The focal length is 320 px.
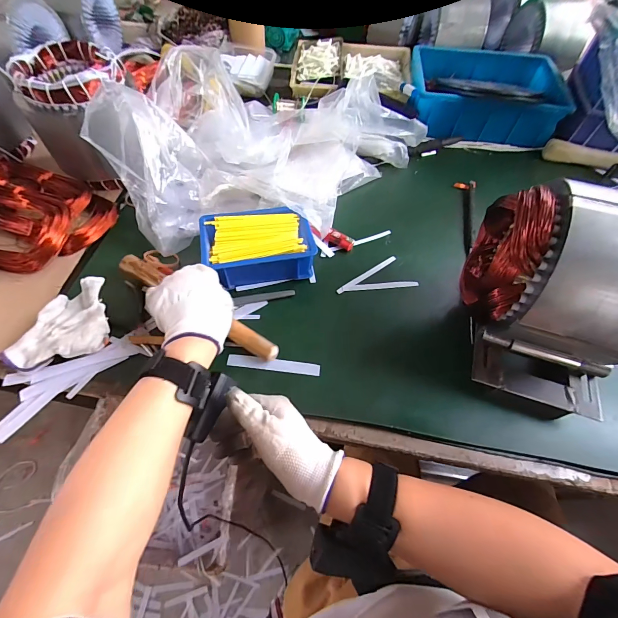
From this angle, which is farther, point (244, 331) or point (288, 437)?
point (244, 331)

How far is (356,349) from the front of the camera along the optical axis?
0.420 metres

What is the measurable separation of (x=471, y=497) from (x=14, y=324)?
0.556 m

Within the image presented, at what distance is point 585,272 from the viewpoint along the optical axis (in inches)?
13.57

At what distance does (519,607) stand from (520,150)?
2.477ft

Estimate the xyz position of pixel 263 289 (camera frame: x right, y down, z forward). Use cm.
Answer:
(-6.4, -2.8, 45.2)

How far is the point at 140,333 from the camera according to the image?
0.391 meters

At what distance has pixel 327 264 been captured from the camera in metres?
0.475

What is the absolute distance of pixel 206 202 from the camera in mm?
463

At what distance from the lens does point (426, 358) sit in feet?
1.382

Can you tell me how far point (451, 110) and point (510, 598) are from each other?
717mm

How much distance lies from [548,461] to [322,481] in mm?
265

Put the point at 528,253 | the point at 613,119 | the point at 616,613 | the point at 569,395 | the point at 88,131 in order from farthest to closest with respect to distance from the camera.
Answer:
1. the point at 613,119
2. the point at 88,131
3. the point at 569,395
4. the point at 528,253
5. the point at 616,613

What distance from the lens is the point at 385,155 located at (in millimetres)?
605

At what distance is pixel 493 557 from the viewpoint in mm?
227

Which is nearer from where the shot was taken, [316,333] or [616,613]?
[616,613]

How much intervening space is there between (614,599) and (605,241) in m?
0.294

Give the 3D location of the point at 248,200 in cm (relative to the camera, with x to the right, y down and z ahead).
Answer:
(-10.0, -17.9, 53.1)

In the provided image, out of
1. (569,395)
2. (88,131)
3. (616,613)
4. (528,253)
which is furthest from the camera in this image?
(88,131)

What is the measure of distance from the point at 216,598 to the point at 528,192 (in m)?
1.139

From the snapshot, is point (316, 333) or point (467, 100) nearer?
point (316, 333)

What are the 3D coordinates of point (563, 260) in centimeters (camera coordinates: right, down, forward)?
(29.3, -5.6, 37.3)

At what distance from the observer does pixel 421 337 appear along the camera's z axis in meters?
0.432
